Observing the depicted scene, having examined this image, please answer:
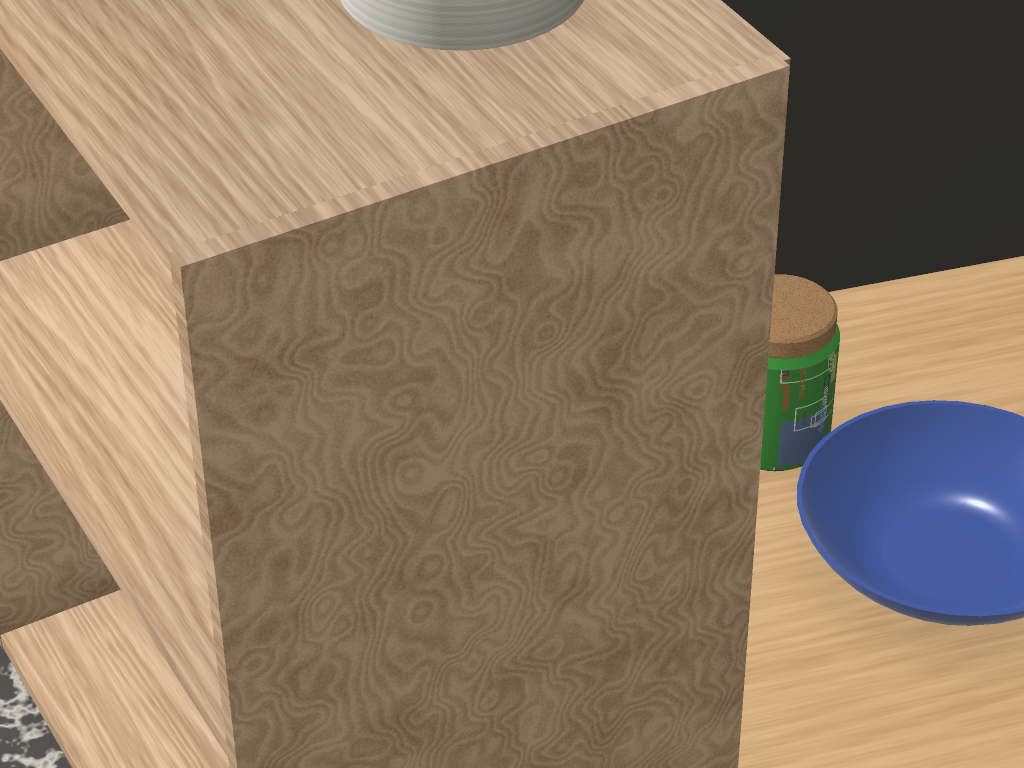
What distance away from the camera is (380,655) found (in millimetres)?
1047

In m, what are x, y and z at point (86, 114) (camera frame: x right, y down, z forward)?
(-0.158, -0.100, 0.950)

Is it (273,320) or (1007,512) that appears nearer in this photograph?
(273,320)

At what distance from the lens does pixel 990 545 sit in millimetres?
1502

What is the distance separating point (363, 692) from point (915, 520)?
555 mm

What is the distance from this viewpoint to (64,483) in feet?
3.830

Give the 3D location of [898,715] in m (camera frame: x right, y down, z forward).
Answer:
(0.212, 0.182, 1.406)

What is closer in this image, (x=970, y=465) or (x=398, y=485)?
(x=398, y=485)

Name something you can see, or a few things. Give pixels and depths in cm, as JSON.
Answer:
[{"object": "bowl", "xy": [923, 509], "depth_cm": 152.6}]

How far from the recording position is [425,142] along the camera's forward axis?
3.066 ft

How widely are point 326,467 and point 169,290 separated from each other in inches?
13.10

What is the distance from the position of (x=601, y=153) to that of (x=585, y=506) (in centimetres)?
17.5

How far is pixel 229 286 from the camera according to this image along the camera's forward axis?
89.3 centimetres

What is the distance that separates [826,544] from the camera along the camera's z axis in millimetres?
1474

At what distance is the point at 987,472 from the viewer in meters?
1.533

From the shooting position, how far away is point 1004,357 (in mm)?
1641

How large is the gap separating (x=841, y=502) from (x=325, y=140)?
652mm

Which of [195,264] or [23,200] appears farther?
[23,200]
